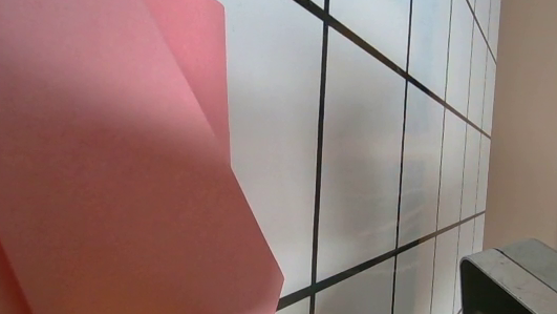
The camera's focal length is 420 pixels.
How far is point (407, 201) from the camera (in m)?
0.253
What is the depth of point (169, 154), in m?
0.089
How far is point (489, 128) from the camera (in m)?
0.542
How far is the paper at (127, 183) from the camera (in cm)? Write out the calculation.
Real span ≈ 4.9 cm
Opposite edges: (0, 242), (217, 143)
Apparent span = sqrt((217 - 0)^2 + (242 - 143)^2) = 239 px
Depth = focal length * real span / apparent span = 420 * 4.9 / 239 = 8.6 cm
